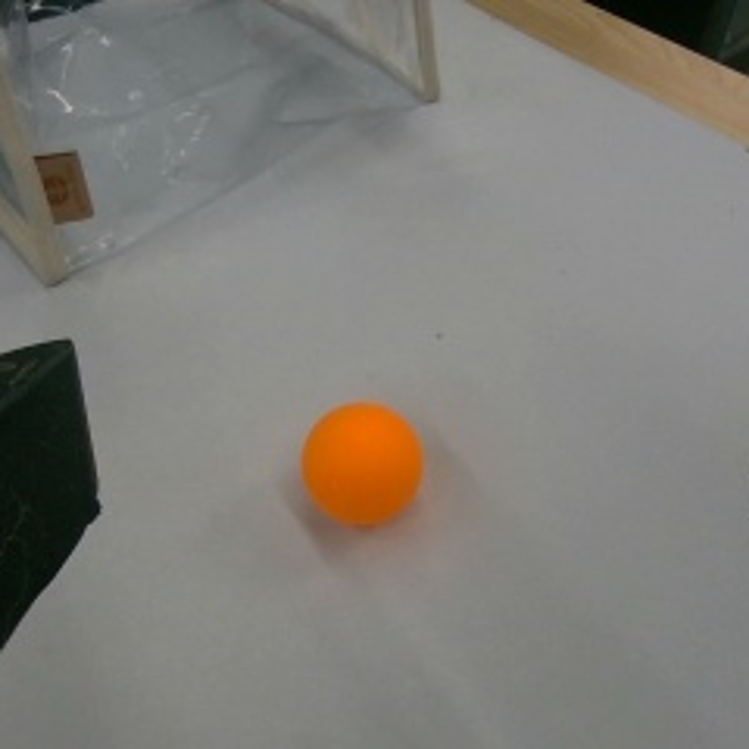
Q: How wide should I open the fingers to get around the ball, in cm?
A: Best guess: 3.9 centimetres.
Q: At what distance from the camera does the ball appear, in cm?
A: Roughly 20.9 centimetres.
